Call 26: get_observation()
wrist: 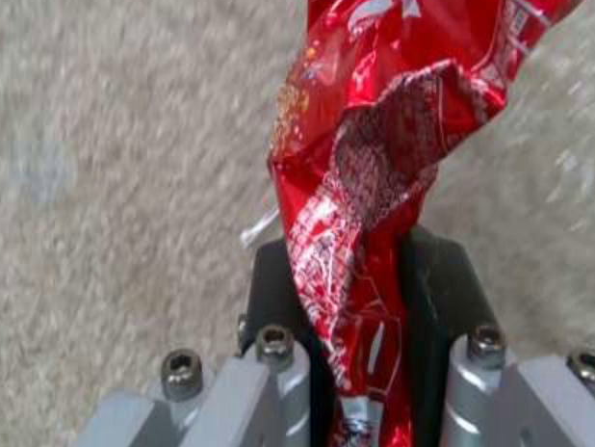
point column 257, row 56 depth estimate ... 5 inches.
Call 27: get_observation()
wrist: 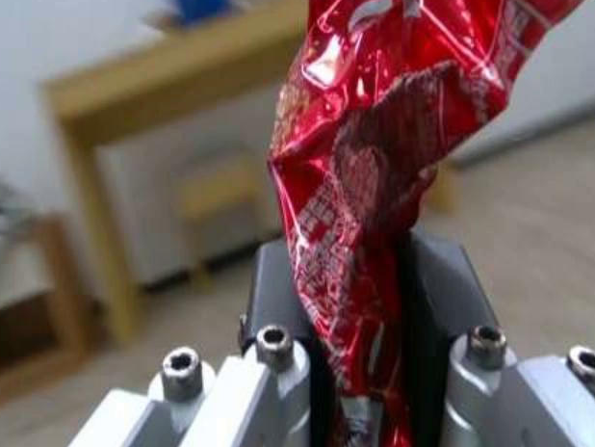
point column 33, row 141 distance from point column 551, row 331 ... 81 inches.
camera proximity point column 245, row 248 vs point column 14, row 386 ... Point column 14, row 386.
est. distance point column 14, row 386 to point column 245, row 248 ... 40 inches.
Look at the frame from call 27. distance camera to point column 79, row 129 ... 67 inches.
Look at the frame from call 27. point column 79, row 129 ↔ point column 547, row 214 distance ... 67 inches.
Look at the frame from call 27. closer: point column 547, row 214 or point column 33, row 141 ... Point column 547, row 214.
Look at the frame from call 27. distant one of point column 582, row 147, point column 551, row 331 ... Point column 582, row 147.
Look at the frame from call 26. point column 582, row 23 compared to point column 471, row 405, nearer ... Point column 471, row 405.
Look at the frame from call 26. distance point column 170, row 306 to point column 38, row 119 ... 2 inches.
